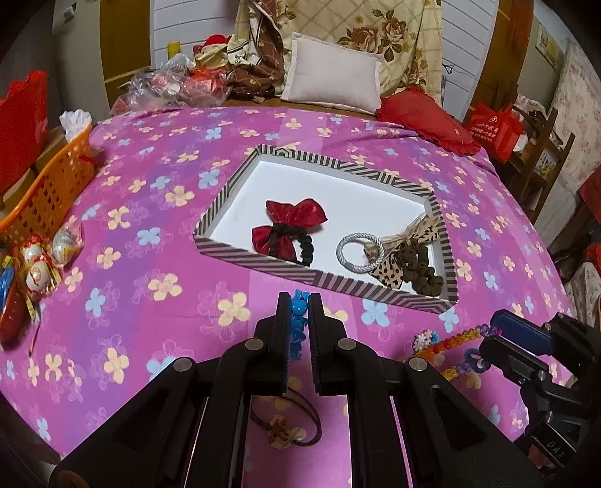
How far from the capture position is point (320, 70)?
719 millimetres

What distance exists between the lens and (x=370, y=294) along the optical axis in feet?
0.81

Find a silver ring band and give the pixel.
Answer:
(358, 252)

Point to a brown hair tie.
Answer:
(289, 432)

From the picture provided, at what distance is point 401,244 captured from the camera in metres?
0.28

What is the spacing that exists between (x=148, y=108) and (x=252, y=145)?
1.586 feet

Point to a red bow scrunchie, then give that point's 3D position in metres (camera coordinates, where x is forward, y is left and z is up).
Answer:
[290, 227], at (0.277, 0.008, 0.022)

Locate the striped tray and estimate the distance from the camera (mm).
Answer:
(262,259), 243 mm

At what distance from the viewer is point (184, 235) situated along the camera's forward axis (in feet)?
0.94

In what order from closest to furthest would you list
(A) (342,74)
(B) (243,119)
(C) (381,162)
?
(C) (381,162) < (B) (243,119) < (A) (342,74)

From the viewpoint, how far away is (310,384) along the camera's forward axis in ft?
0.64

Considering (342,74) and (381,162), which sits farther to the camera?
(342,74)

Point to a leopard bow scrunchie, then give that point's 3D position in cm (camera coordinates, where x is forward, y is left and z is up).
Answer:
(411, 259), at (26.7, -14.4, -1.7)

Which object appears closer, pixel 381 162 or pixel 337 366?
pixel 337 366

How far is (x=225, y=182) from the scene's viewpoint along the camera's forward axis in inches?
14.06

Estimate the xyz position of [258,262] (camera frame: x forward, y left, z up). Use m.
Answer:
(0.250, 0.042, -0.019)

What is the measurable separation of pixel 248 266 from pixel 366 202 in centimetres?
21.9

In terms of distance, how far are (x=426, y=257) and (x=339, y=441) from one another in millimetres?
245

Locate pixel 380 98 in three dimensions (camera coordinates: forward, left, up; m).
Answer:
(0.822, -0.366, 0.646)

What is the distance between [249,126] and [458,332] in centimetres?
59.1

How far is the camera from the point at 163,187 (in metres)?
0.34

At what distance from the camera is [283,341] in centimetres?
8.2
